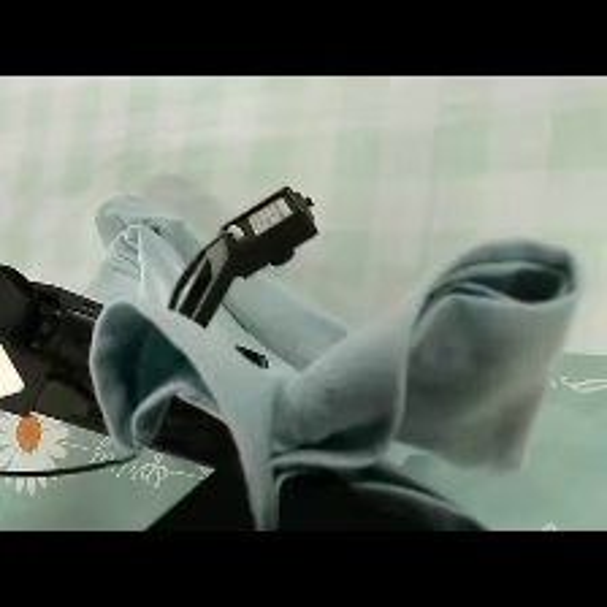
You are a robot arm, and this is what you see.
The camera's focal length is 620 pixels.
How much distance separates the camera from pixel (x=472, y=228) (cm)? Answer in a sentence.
From where the picture was taken, pixel (x=472, y=228) is about 42.7 cm away.
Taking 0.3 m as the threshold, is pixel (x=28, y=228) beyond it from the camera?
Yes
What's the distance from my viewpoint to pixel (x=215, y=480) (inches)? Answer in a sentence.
Pixel (x=215, y=480) lies at roughly 6.2 in from the camera.
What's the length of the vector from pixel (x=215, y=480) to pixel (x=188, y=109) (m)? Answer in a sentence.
A string stretched from pixel (x=215, y=480) to pixel (x=188, y=109) would measure 0.485 m.
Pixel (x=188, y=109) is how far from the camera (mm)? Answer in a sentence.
Pixel (x=188, y=109) appears at a camera distance of 571 mm.
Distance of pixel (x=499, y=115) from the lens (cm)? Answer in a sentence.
From the viewpoint of this photo, pixel (x=499, y=115) is 42.7 cm away.
